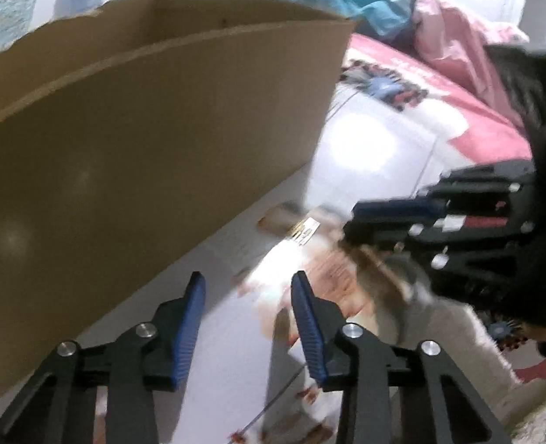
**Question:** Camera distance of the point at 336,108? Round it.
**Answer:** 0.24 m

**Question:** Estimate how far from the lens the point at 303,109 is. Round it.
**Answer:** 0.14 m

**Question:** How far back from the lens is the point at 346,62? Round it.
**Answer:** 0.30 m

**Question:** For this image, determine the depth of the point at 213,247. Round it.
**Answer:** 0.15 m

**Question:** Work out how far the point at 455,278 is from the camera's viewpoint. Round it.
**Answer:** 0.09 m

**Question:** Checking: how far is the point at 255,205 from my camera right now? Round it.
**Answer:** 0.17 m

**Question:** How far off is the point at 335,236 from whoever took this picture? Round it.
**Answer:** 0.17 m

